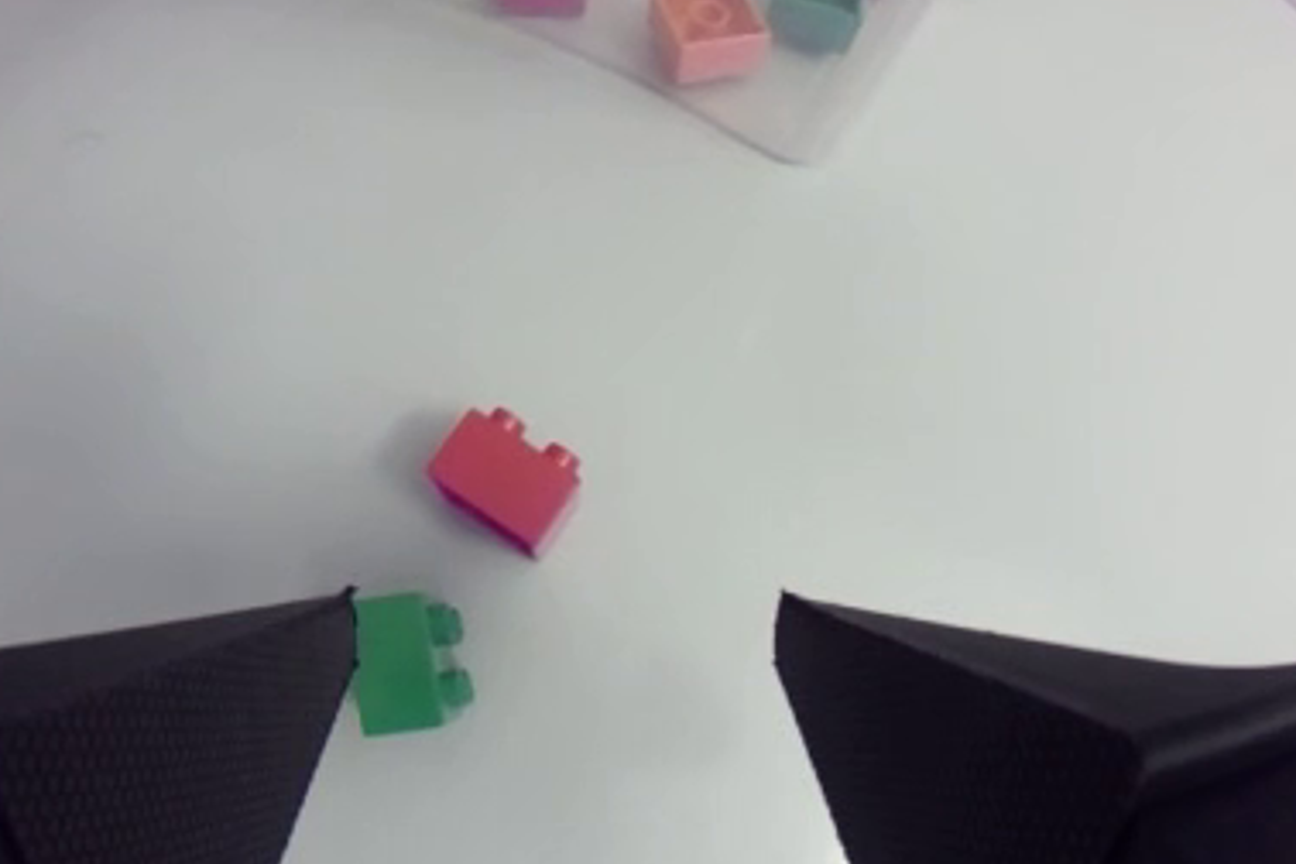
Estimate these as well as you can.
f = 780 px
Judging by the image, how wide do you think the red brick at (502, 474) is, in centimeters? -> 2
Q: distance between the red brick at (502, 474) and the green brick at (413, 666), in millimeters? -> 49
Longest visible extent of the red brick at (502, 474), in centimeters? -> 3
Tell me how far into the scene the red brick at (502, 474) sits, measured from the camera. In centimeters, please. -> 18
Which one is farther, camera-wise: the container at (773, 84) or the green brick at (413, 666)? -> container
